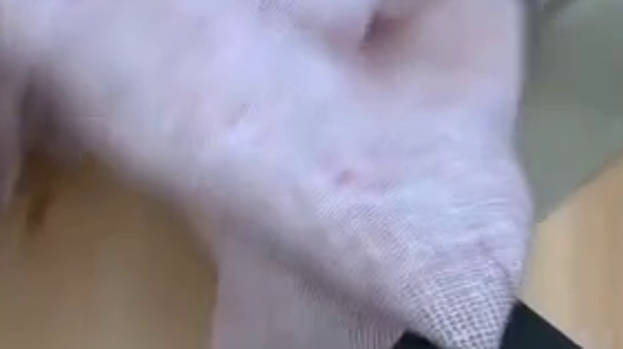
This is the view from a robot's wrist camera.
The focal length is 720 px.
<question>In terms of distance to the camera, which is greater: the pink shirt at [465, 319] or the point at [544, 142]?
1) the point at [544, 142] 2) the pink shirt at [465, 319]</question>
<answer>1</answer>
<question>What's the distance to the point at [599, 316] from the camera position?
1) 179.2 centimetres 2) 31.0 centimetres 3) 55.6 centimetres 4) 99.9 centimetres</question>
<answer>2</answer>
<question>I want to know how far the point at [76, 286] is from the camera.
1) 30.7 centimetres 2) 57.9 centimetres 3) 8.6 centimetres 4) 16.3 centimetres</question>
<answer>1</answer>
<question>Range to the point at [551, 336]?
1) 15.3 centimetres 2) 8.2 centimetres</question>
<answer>2</answer>
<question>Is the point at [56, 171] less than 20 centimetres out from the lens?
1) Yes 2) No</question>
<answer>2</answer>
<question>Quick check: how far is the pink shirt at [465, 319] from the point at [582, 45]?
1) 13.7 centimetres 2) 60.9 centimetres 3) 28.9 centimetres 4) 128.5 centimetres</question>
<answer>3</answer>
